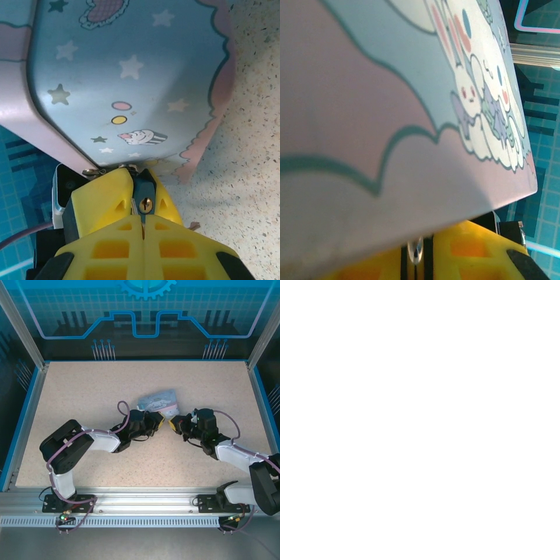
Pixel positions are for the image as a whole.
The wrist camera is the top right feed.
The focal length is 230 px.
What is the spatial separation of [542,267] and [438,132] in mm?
619

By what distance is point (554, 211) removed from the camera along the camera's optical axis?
1.855 feet

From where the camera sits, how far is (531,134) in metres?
0.621

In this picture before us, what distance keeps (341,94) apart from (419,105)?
0.031 metres

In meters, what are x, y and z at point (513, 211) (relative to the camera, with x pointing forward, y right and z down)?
(0.586, 0.240, 0.183)

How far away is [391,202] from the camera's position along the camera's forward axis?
0.197ft

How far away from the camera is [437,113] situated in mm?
88

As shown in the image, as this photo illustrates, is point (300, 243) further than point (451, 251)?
No

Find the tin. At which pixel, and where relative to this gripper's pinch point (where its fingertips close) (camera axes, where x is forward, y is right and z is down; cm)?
(373,116), offset (-3.1, -1.2, -4.1)

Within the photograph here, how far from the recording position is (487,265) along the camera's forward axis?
0.186 ft

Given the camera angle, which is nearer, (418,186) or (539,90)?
(418,186)

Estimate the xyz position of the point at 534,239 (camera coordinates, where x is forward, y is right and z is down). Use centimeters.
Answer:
(56.0, 28.0, 24.6)

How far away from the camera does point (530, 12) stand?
53.9cm

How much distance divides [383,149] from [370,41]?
0.032m

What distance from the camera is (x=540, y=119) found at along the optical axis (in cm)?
62.5

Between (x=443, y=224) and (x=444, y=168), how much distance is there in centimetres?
1.9

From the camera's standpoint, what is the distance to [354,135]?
0.183 ft

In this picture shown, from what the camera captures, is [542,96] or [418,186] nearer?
[418,186]
